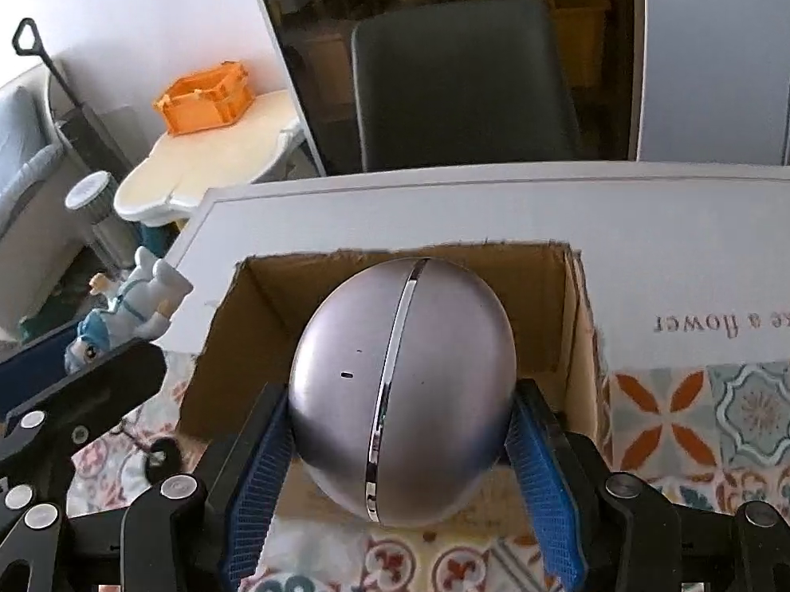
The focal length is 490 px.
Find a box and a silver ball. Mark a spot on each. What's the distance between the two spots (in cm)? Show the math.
Box: at (274, 296), depth ≈ 36.8 cm
Silver ball: at (402, 374), depth ≈ 9.8 cm
Gap in the image plane ≈ 9.6 cm
Depth gap = 36.8 - 9.8 = 27.0 cm
Distance = sqrt(gap in the image plane^2 + depth gap^2) = sqrt(9.6^2 + 27.0^2) = 28.7 cm
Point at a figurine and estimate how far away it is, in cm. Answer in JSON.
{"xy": [142, 307], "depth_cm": 13.3}
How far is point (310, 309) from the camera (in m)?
0.374
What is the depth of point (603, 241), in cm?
48.8
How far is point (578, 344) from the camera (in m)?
0.280
